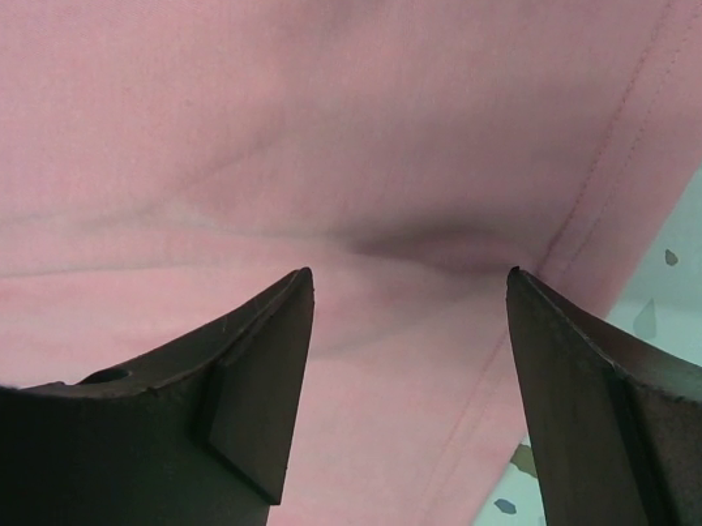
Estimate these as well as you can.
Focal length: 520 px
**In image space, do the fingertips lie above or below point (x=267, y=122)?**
Below.

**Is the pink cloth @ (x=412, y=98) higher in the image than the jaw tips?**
Yes.

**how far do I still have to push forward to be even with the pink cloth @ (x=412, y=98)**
Approximately 29 millimetres.

